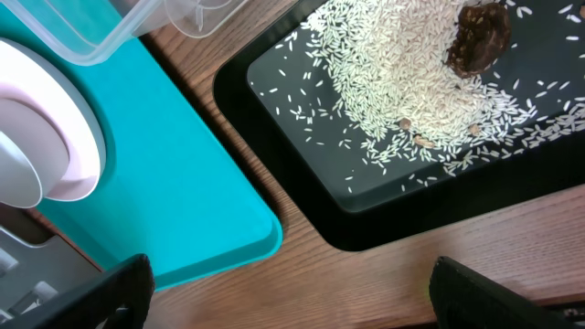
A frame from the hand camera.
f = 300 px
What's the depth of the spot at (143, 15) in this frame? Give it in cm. 13.1 cm
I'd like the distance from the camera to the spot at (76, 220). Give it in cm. 40.3 cm
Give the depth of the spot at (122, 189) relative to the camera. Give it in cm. 34.7 cm
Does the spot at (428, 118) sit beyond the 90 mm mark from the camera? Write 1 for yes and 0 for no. 1
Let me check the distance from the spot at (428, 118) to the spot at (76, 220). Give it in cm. 45.1 cm
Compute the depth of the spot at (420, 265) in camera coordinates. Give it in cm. 30.3 cm
